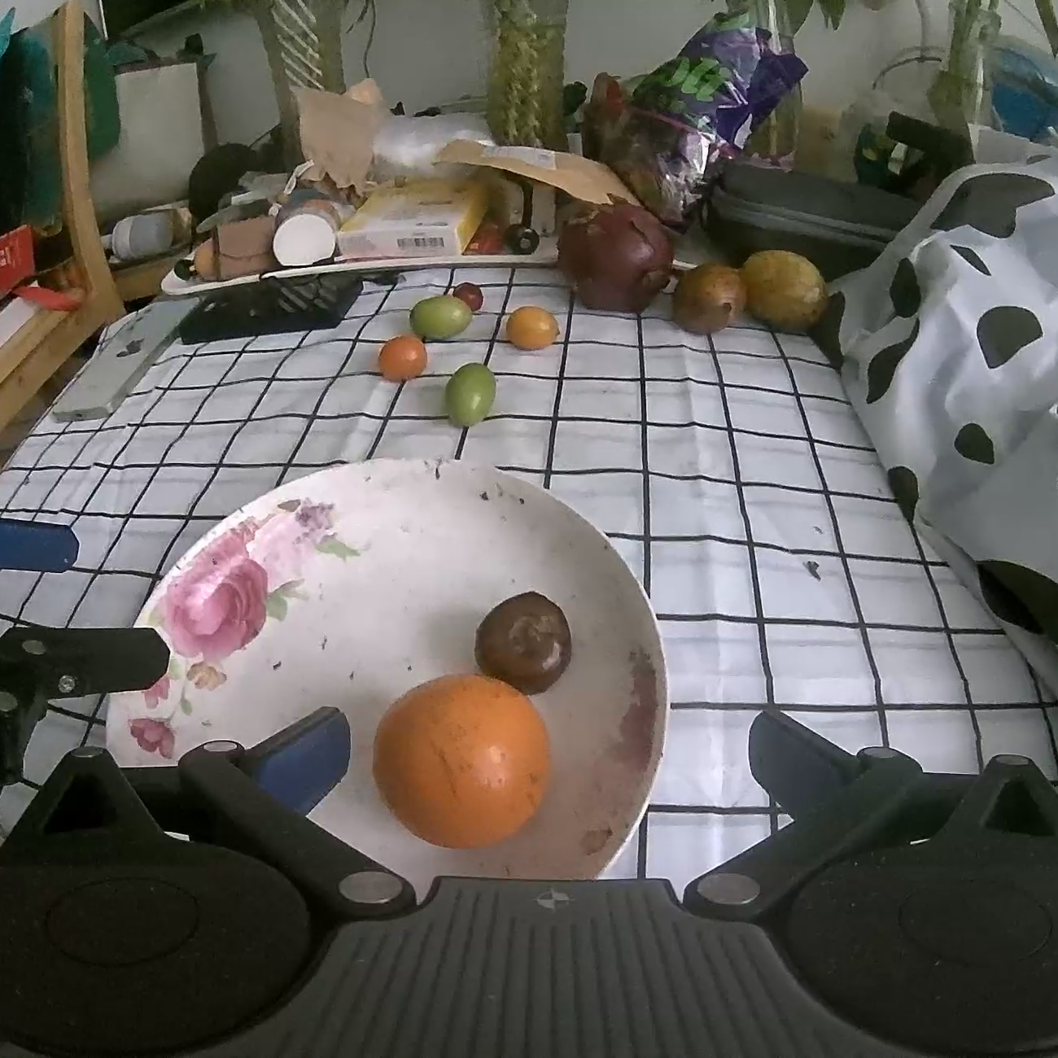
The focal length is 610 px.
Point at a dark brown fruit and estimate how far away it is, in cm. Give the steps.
Pixel: (525, 640)
Opposite edges: (484, 620), (568, 661)
Apparent span = sqrt((568 - 484)^2 + (661 - 620)^2) = 93 px
Real span: about 3.2 cm
Distance from the camera = focal length * real span / apparent span = 610 * 3.2 / 93 = 21.0 cm
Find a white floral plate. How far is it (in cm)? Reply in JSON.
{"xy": [344, 589], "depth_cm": 24.1}
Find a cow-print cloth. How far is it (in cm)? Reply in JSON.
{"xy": [1022, 354], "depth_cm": 25.5}
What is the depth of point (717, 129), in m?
0.381
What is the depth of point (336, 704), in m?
0.210
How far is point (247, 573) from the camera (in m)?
0.236
